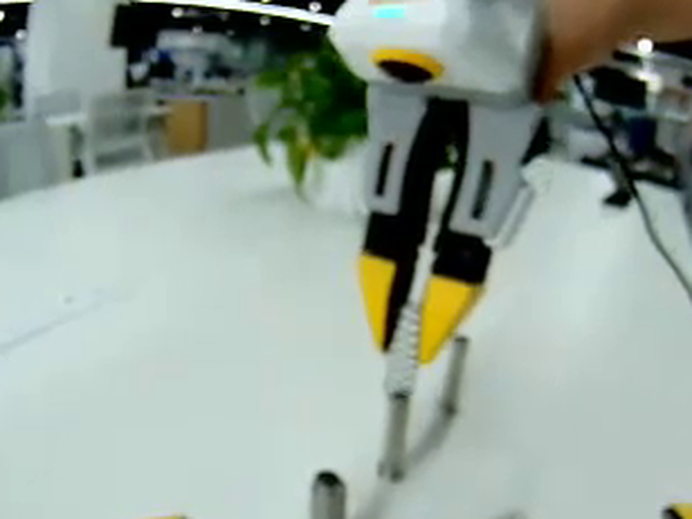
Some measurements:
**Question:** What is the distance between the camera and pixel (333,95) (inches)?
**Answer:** 26.7 in.

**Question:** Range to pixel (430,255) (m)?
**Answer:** 0.607 m.

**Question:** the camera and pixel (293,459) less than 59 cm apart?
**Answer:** Yes.

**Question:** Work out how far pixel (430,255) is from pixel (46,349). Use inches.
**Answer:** 18.0 in.

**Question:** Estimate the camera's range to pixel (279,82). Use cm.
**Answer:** 78.1 cm.

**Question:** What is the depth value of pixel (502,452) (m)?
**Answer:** 0.276 m.

